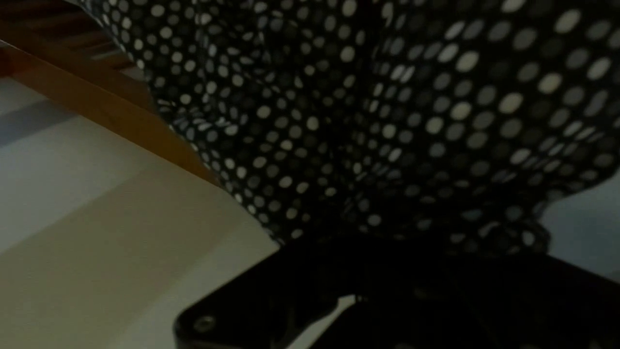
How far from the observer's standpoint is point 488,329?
0.08 meters

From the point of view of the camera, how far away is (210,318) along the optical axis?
0.09 m
